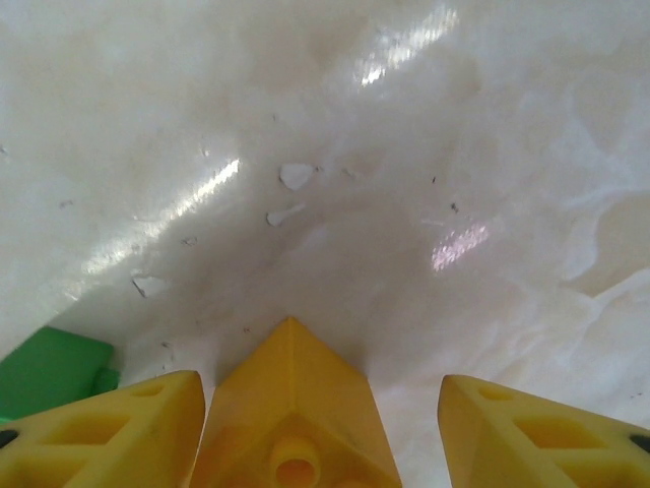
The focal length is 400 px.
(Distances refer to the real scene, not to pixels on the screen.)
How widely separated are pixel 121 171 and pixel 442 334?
0.10m

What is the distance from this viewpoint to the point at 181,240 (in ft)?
0.33

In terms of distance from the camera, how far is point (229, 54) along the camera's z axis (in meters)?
0.09

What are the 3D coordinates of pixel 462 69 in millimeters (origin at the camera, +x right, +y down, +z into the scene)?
(34, -42, 94)

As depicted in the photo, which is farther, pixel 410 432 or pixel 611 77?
pixel 410 432

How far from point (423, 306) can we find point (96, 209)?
88mm

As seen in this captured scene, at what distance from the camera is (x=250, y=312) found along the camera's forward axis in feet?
0.35

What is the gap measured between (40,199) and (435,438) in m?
0.13

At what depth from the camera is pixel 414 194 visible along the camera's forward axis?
10.2cm

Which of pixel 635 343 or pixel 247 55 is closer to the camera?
pixel 247 55

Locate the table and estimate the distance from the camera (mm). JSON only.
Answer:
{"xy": [406, 153], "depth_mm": 99}

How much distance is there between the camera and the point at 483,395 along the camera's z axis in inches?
3.10

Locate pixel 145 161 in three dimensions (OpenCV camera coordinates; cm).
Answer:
(-4.1, -2.1, 9.5)

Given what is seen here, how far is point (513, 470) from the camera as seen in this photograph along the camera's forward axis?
61 millimetres

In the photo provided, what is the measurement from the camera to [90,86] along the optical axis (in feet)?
0.29

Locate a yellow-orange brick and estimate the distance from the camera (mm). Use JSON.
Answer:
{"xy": [289, 428], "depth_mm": 73}

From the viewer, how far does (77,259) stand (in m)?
0.10

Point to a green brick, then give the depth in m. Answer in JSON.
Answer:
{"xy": [51, 371], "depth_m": 0.094}

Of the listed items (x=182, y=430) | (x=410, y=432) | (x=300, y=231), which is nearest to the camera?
(x=182, y=430)

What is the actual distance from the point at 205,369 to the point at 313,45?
88mm
